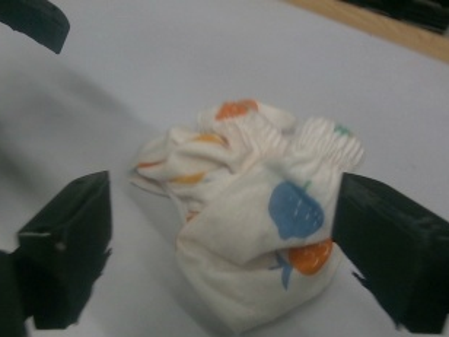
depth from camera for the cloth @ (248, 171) about 15.5 centimeters
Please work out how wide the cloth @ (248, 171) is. about 10.0 centimeters
